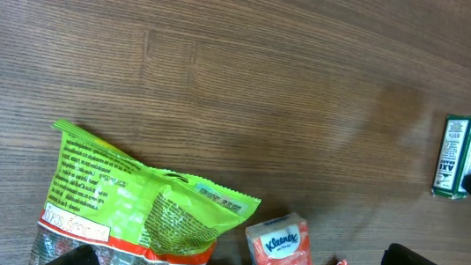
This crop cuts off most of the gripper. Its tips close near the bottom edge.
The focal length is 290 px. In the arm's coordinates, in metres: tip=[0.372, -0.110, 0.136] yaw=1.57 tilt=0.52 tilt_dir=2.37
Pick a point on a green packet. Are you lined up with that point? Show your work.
Green packet: at (151, 214)
Spot straight below the gripper: (182, 194)
Gap right in the image ≈ -0.021 m
Gap up in the image ≈ -0.011 m
Image right, in the arm's axes = (cos(yaw), sin(yaw)) = (cos(1.57), sin(1.57)) = (0.001, 1.000)
Image up, in the arm's axes = (-sin(yaw), cos(yaw)) = (-1.000, 0.001)
Move = gap right × image right + gap up × image up = -0.021 × (0.001, 1.000) + (-0.011) × (-1.000, 0.001) = (0.011, -0.021) m
Target = tip + move = (0.372, -0.110) + (0.011, -0.021) = (0.383, -0.131) m
Distance to move = √(0.011² + (-0.021)²) = 0.024 m
Lined up (within 0.02 m)? 0.024 ≥ 0.02, so no
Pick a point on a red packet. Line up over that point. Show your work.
Red packet: at (277, 237)
Spot straight below the gripper: (182, 194)
Gap right in the image ≈ 0.082 m
Gap up in the image ≈ -0.046 m
Image right, in the arm's axes = (cos(yaw), sin(yaw)) = (cos(1.57), sin(1.57)) = (0.001, 1.000)
Image up, in the arm's axes = (-sin(yaw), cos(yaw)) = (-1.000, 0.001)
Move = gap right × image right + gap up × image up = 0.082 × (0.001, 1.000) + (-0.046) × (-1.000, 0.001) = (0.046, 0.082) m
Target = tip + move = (0.372, -0.110) + (0.046, 0.082) = (0.418, -0.028) m
Distance to move = √(0.046² + 0.082²) = 0.094 m
Lined up before the move (within 0.02 m)? 0.094 ≥ 0.02, so no
